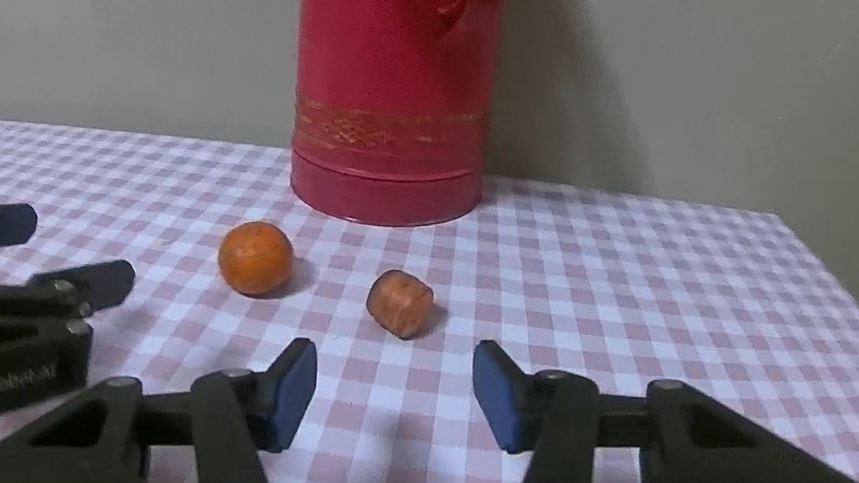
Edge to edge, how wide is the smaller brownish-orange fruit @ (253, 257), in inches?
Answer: 1.6 in
